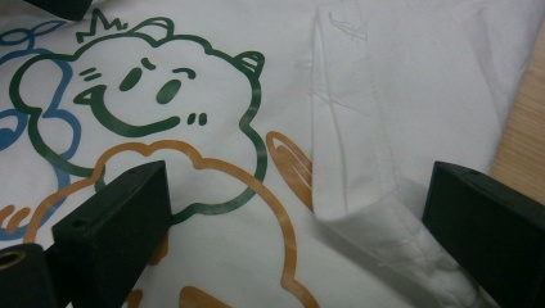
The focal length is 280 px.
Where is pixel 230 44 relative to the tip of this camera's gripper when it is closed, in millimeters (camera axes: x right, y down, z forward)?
(-27, -56, 13)

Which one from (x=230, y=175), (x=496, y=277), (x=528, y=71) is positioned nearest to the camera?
(x=496, y=277)

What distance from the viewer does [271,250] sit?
8.1 centimetres

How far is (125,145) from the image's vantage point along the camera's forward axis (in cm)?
9.6

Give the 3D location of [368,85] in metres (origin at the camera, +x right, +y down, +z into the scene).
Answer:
(0.037, -0.026, 0.108)

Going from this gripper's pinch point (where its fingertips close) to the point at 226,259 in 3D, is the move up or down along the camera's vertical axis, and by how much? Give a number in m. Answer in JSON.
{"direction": "down", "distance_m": 0.024}

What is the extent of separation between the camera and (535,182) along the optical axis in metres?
0.104

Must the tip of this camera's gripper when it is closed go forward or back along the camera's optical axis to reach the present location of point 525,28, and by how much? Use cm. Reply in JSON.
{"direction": "forward", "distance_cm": 2.0}

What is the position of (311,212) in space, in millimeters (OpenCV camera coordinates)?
(12, 18, 86)

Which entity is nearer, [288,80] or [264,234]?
[264,234]

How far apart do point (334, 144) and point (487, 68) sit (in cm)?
8.0

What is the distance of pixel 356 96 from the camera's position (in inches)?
4.06

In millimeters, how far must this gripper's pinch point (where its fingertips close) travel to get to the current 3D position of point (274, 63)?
45

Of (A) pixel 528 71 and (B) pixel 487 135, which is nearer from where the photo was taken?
(B) pixel 487 135

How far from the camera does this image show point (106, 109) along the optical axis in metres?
0.102

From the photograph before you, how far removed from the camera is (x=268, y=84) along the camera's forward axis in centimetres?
10.8

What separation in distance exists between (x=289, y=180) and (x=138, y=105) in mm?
62

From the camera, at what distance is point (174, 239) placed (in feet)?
0.270

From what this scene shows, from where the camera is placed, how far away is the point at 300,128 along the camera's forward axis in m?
0.098

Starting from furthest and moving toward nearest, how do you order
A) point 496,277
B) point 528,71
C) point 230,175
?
point 528,71, point 230,175, point 496,277

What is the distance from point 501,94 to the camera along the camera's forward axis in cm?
10.7

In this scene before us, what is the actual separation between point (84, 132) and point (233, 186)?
0.057m

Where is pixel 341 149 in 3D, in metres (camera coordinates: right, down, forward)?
(0.023, -0.001, 0.092)

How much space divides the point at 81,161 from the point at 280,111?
0.070 meters

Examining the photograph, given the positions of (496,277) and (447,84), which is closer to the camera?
(496,277)

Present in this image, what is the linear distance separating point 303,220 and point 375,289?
0.027 metres
